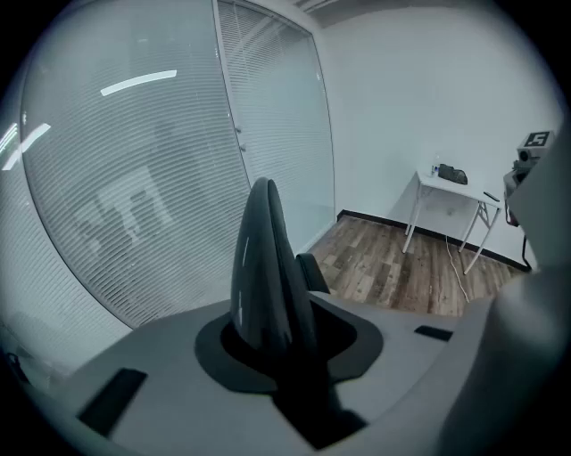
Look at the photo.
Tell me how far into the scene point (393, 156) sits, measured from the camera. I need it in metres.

Around 1.172 metres.

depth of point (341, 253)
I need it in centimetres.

Roughly 139.3 centimetres from the viewpoint.

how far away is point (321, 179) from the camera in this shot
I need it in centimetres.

That's 143.0 centimetres.

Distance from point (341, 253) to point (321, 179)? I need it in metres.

They're about 0.848 metres apart.

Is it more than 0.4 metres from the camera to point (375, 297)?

yes

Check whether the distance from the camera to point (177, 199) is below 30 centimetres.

no

